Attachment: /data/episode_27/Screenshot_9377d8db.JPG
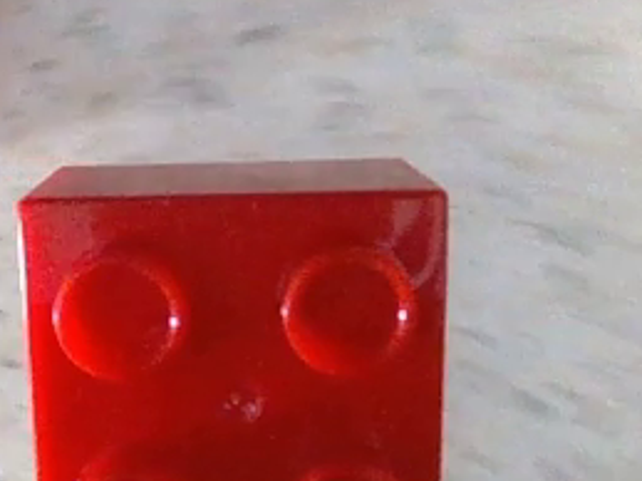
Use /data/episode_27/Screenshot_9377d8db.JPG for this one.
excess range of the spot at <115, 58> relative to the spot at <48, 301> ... 7.8 cm.
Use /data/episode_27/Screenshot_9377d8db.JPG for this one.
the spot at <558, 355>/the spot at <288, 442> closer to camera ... The spot at <288, 442>.
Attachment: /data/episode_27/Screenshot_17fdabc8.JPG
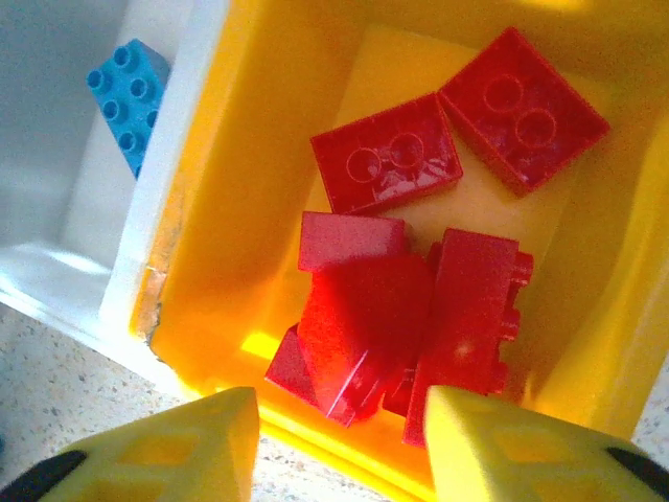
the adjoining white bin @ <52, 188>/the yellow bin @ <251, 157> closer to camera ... The yellow bin.
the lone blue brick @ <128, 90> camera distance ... 17.5 cm.
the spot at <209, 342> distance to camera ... 14.1 cm.
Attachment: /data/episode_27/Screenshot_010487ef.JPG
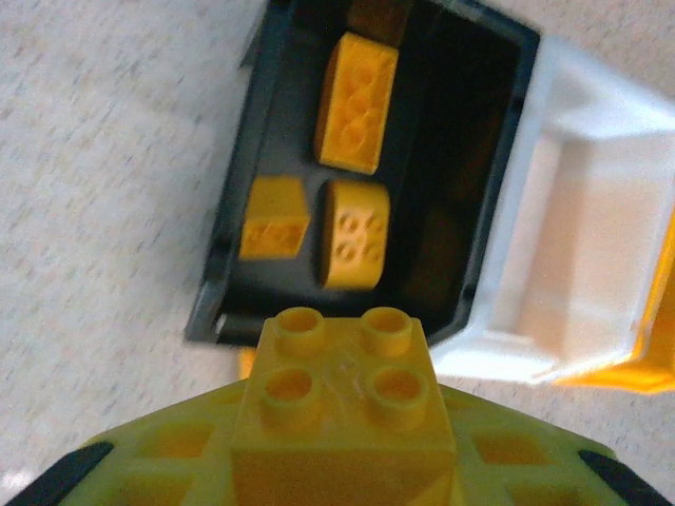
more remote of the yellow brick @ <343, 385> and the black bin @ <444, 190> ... The black bin.
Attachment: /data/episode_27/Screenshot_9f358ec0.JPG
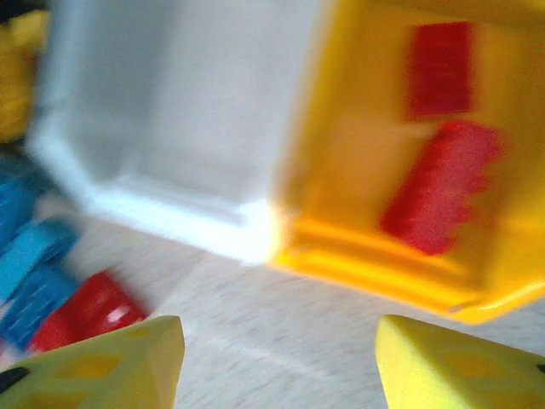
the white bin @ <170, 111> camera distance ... 23.1 cm.
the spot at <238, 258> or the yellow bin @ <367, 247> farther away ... The spot at <238, 258>.
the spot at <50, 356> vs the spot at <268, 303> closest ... The spot at <50, 356>.
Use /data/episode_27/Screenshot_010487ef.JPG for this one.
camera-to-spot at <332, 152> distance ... 21.6 cm.
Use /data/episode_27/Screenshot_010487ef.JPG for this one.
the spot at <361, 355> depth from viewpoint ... 7.3 cm.
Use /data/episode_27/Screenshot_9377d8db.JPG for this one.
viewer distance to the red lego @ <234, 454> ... 7.0 cm.
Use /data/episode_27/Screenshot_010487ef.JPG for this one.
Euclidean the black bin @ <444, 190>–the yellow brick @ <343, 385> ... 16.9 cm.
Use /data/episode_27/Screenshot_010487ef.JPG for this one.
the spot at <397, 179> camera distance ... 25.2 cm.
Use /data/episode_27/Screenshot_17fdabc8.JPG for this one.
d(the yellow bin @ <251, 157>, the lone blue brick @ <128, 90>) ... 9.3 cm.
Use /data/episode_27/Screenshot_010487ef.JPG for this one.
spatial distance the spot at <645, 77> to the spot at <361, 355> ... 37.1 cm.
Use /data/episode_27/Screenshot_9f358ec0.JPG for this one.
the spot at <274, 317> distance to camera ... 23.1 cm.
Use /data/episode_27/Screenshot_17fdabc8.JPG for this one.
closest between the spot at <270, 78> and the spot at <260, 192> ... The spot at <270, 78>.
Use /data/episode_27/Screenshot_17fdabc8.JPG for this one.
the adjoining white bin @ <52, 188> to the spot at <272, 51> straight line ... 14.7 cm.
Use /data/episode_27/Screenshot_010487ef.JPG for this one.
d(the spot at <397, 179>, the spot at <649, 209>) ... 14.8 cm.
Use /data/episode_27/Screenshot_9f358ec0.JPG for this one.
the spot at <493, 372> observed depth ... 6.5 cm.
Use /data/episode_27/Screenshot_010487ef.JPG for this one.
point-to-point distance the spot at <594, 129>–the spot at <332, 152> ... 17.3 cm.
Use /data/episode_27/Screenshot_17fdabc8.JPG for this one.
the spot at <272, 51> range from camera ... 11.1 cm.
